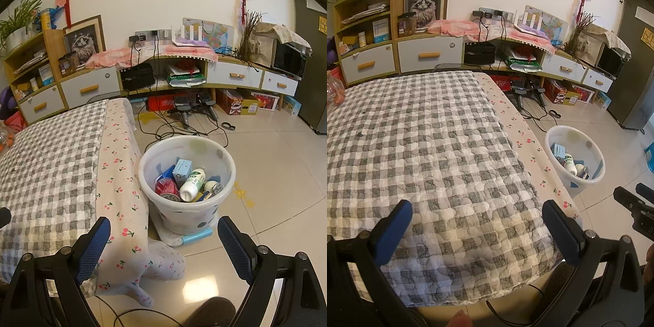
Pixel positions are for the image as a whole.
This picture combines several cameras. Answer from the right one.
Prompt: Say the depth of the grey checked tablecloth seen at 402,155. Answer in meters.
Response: 0.241 meters

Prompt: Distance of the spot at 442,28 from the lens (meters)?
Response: 0.557 meters

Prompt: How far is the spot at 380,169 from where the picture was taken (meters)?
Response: 0.216 meters

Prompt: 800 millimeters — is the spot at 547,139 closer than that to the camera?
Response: yep

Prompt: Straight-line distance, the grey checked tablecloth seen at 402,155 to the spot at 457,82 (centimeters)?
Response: 29.5 centimeters

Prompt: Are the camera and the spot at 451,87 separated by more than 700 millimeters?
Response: nope

